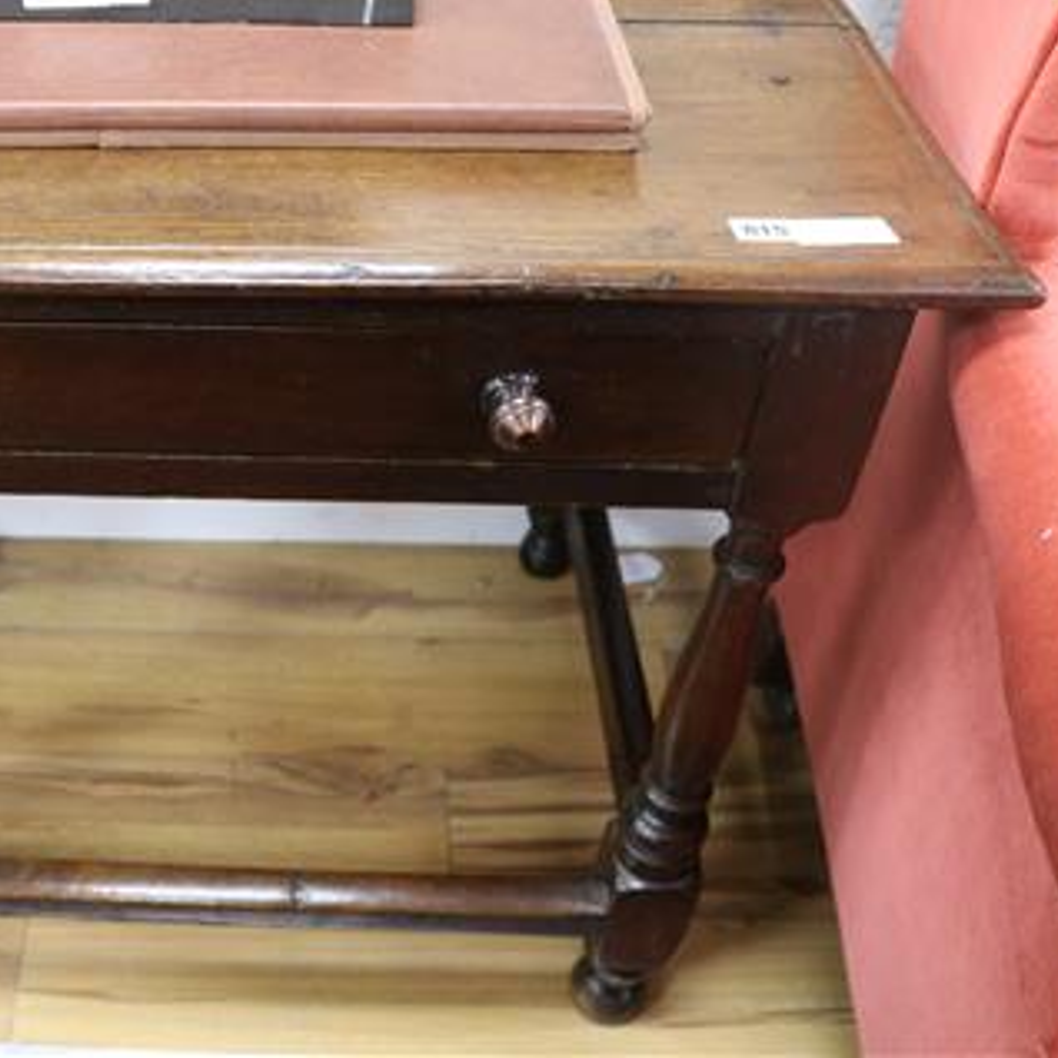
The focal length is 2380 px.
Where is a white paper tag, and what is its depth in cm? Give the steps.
Position in the image: (820, 234)
Edges: (733, 231), (899, 237)
Span in the image = sqrt((899 - 733)^2 + (237 - 231)^2) = 166 px
Actual span: about 8.0 cm
Distance = focal length * actual span / span in the image = 2380 * 8.0 / 166 = 114.7 cm
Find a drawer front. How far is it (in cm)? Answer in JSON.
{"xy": [161, 390], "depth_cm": 121.5}
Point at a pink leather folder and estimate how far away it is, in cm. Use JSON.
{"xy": [111, 78], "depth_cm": 121.7}
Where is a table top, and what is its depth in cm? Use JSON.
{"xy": [261, 207], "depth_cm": 116.5}
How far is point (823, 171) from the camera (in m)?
1.188
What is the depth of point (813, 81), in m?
1.258
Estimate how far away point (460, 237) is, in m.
1.144
